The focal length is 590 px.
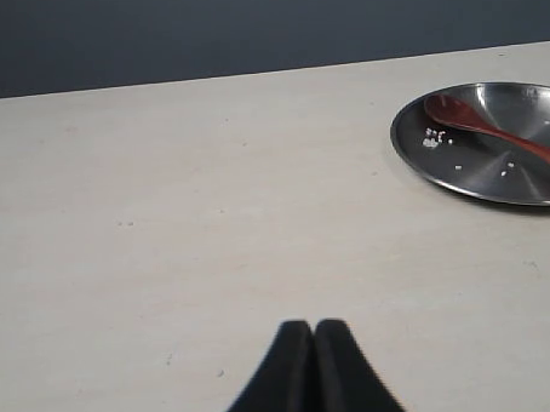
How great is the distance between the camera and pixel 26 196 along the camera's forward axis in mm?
484

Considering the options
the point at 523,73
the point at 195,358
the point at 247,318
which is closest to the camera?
the point at 195,358

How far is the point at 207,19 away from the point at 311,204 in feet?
1.457

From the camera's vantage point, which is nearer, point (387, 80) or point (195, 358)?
point (195, 358)

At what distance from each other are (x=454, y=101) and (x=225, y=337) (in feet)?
1.034

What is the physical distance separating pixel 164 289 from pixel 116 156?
0.185 meters

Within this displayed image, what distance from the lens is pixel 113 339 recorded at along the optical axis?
13.77 inches

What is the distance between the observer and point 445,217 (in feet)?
1.377

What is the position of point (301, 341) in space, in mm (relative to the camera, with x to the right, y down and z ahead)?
(5, 24, 105)

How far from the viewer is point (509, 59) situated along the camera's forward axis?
25.23 inches

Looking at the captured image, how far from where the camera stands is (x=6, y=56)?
81.8 centimetres

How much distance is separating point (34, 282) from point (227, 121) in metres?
0.238

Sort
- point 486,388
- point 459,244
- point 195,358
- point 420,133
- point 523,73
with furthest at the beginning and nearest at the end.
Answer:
point 523,73 > point 420,133 > point 459,244 > point 195,358 > point 486,388

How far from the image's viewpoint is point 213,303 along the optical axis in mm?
367

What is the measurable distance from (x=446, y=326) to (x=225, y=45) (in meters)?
0.584

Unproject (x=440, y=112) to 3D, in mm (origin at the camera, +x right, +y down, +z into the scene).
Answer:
(146, -83, 519)

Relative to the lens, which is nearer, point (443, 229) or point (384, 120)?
point (443, 229)

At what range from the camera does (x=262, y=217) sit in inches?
17.19

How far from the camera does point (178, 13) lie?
790 mm

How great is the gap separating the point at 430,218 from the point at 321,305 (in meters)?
0.116

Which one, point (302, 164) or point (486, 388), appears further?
point (302, 164)

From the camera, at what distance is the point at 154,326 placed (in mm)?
356

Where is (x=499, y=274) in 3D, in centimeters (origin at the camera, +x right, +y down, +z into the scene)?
(14.1, 4.3, 36.8)
